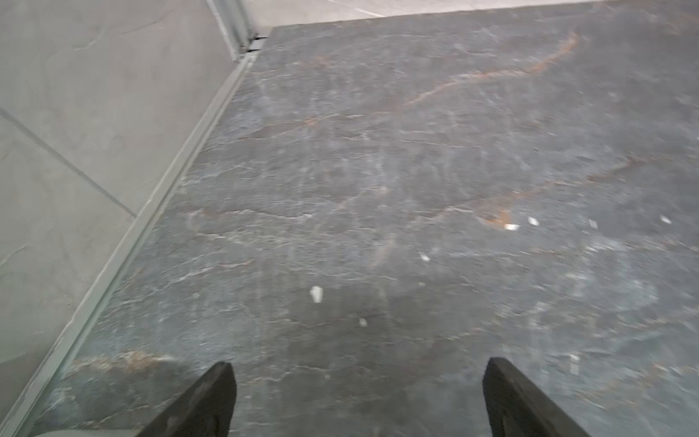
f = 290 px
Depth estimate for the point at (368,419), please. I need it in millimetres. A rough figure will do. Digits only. 146
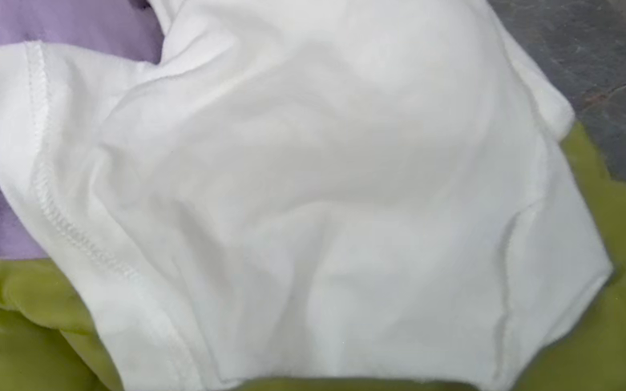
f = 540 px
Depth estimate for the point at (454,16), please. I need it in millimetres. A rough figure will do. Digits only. 181
